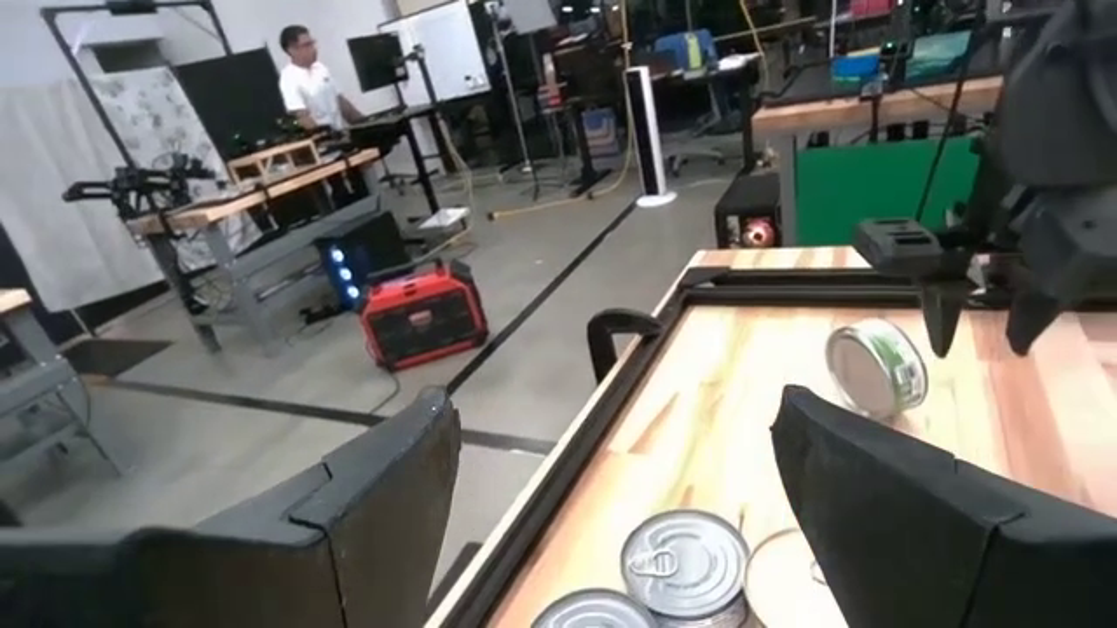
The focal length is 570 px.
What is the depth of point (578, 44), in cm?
411.3
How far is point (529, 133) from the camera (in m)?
5.410
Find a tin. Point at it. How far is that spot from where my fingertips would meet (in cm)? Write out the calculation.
Where the fingertips would meet: at (616, 418), depth: about 11.0 cm
Tin: at (685, 555), depth: about 38.7 cm
Forward = object depth - fingertip depth = 38.7 - 11.0 = 27.7 cm
Right of the fingertips: about 7.3 cm
Down from the fingertips: about 14.3 cm
Total distance = sqrt(forward^2 + right^2 + down^2) = sqrt(27.7^2 + 7.3^2 + 14.3^2) = 32.0 cm
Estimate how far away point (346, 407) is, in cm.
250.2
